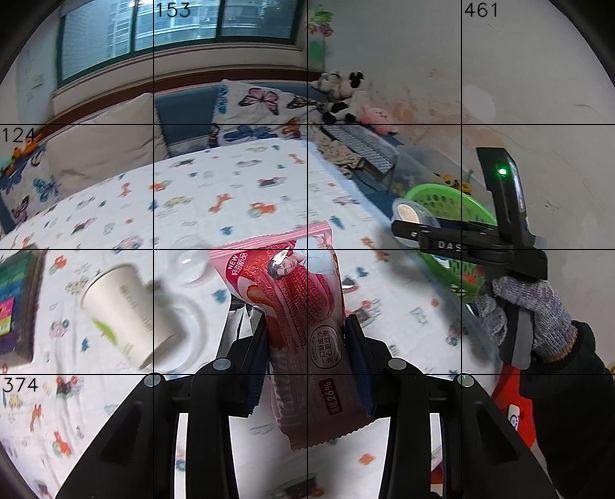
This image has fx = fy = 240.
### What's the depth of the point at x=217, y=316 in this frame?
In this image, the depth of the point at x=217, y=316 is roughly 238 millimeters.

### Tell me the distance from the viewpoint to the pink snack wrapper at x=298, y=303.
Along the camera's viewing axis, the pink snack wrapper at x=298, y=303 is 107 millimeters out.

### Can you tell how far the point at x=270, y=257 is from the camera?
From where the picture was taken, the point at x=270, y=257 is about 121 millimeters away.

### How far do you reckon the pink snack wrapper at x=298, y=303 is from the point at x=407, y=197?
The distance of the pink snack wrapper at x=298, y=303 from the point at x=407, y=197 is about 381 millimeters.

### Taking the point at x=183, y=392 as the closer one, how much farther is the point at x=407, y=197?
Relative to the camera, the point at x=407, y=197 is deeper than the point at x=183, y=392 by 343 millimeters.

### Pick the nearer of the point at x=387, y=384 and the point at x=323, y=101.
Of the point at x=387, y=384 and the point at x=323, y=101, the camera is closer to the point at x=387, y=384.

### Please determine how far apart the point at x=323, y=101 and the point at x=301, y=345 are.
The distance of the point at x=323, y=101 from the point at x=301, y=345 is about 1485 millimeters.

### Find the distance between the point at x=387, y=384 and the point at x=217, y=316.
Measured point to point, the point at x=387, y=384 and the point at x=217, y=316 are 210 millimeters apart.

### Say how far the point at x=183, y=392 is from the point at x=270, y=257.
The point at x=183, y=392 and the point at x=270, y=257 sit about 78 millimeters from each other.

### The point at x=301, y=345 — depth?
The depth of the point at x=301, y=345 is 100 millimeters.

